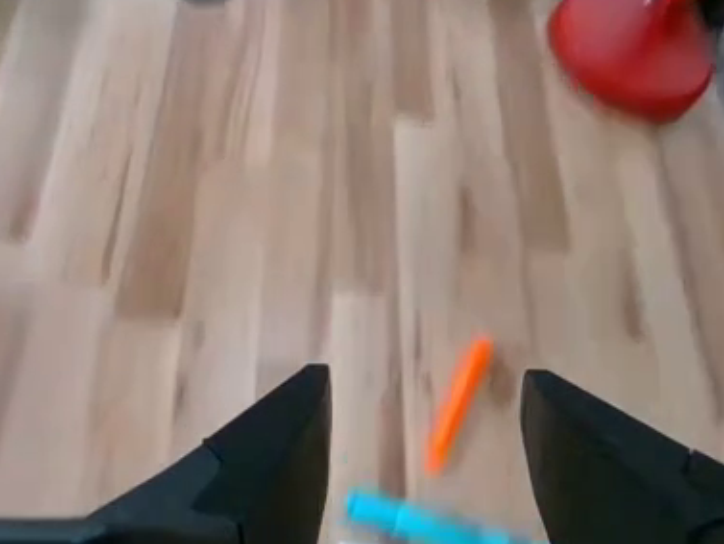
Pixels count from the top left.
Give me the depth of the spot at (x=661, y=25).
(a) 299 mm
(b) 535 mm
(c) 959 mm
(b)
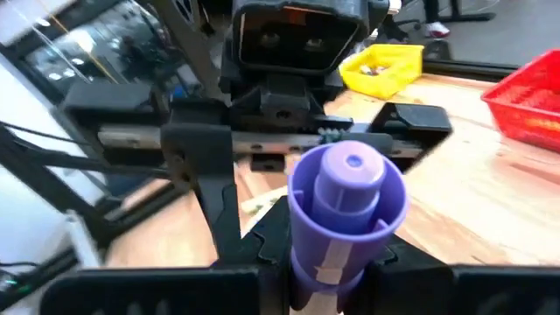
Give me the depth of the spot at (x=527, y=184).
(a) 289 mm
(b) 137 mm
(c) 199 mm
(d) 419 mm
(a)
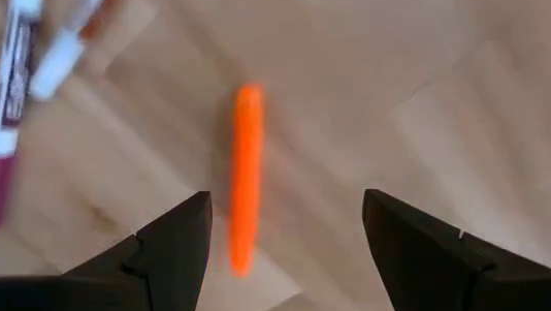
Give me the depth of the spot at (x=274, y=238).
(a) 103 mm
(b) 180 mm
(b)
